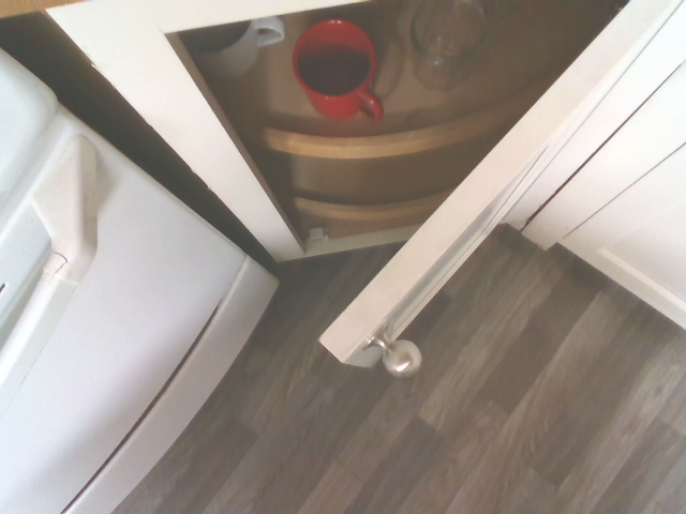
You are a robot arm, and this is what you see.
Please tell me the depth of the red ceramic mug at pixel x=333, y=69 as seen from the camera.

Approx. 81.5 centimeters

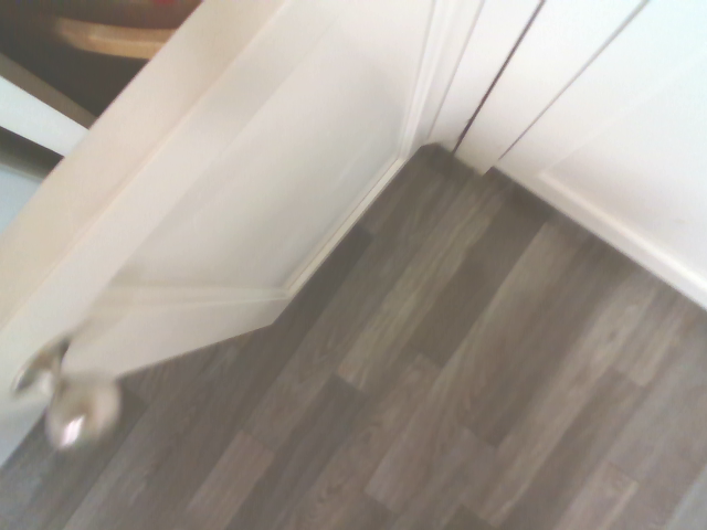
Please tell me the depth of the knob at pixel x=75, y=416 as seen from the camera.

Approx. 22.9 centimeters

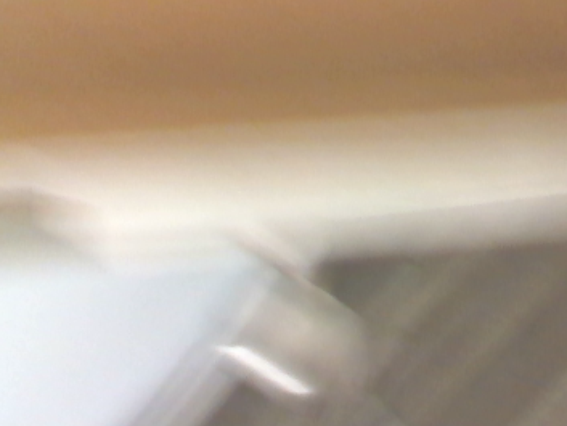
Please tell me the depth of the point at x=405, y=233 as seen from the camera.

Approx. 95.4 centimeters

